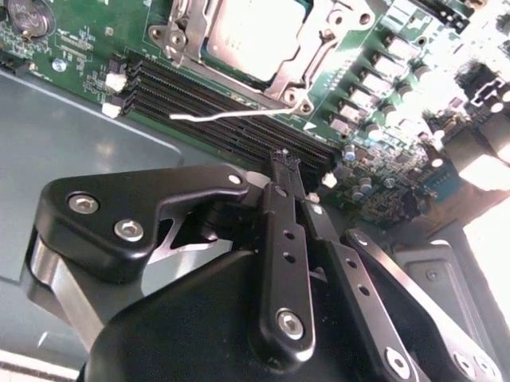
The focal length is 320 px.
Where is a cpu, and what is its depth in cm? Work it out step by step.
Pixel: (254, 35)
Edge pixels: (217, 17), (297, 48)
Size in pixels = √((297 − 217)² + (48 − 17)²) = 86 px
Real size ≈ 4.3 cm
Distance = focal length × real size / size in pixels = 320 × 4.3 / 86 = 16.0 cm
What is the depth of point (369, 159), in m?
0.212
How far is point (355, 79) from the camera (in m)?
0.176
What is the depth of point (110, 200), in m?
0.077
